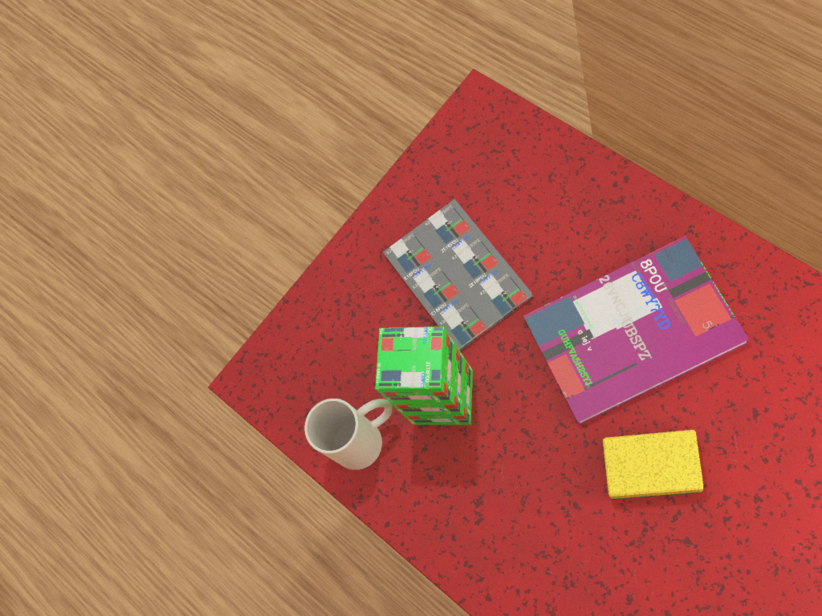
From where this photo was taken, how far away is point x=107, y=34 in meters? Roughly is fine.
2.5

Report the depth value at the book seen at x=634, y=330. (in meters) Roughly is fine.
1.2

Compute the depth of point x=444, y=316 in camera coordinates. (in meters) Roughly is fine.
1.3

How far away from the viewer does the sponge seen at x=653, y=464 sit in meters? Roughly is fine.
1.2

Compare the depth of the mug seen at x=339, y=429 and point x=589, y=22. Which is farther?
point x=589, y=22

Point x=368, y=389 or point x=290, y=465, which one's closer?
point x=368, y=389

please estimate depth for point x=434, y=335
(in meters) Roughly is fine.
1.1

Between the sponge seen at x=653, y=464 and the mug seen at x=339, y=429, what's the distance in meters? Roughly is fine.
0.4

